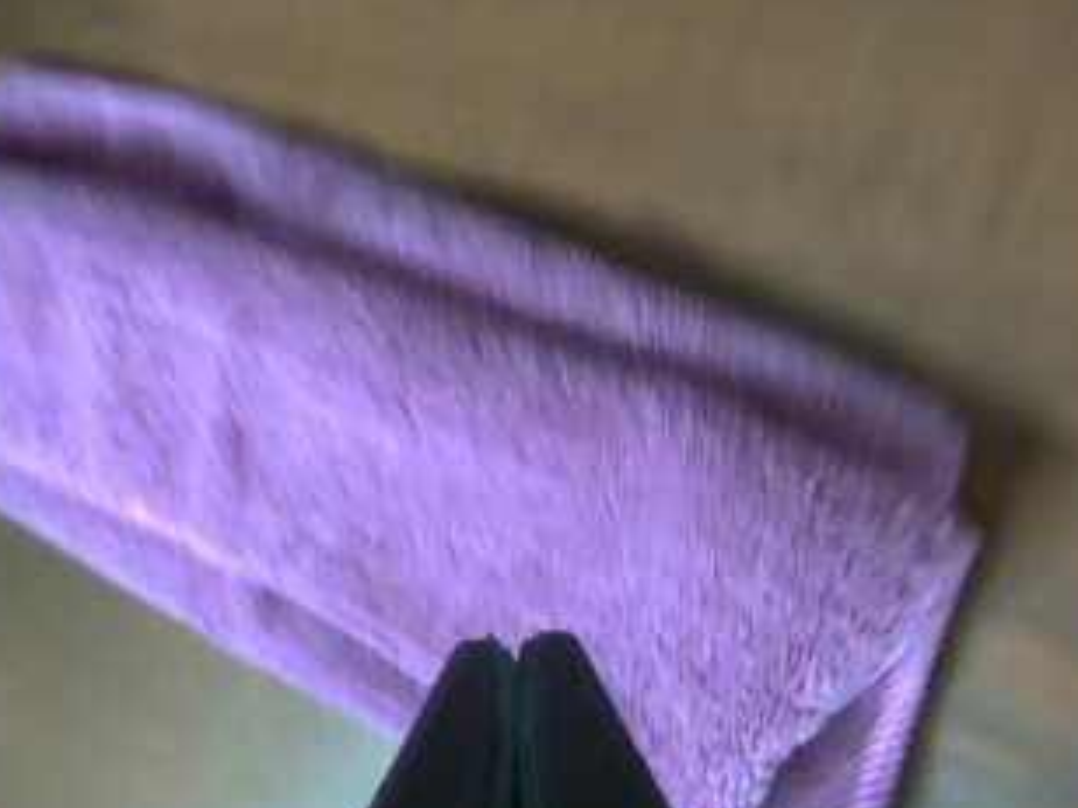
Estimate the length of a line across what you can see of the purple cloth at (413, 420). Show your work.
Actual size ≈ 11.0 cm
Endpoints: (280, 673), (517, 224)
Apparent size = √((517 − 280)² + (673 − 224)²) = 508 px
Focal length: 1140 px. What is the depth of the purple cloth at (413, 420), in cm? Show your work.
Depth = focal length × actual size / apparent size = 1140 × 11.0 / 508 = 24.7 cm
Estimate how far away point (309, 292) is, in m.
0.236
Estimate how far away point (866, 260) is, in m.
0.206
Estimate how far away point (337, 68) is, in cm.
27.2
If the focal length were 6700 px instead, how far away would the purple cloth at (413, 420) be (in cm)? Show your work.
Depth = focal length × actual size / apparent size = 6700 × 11.0 / 508 = 145.1 cm
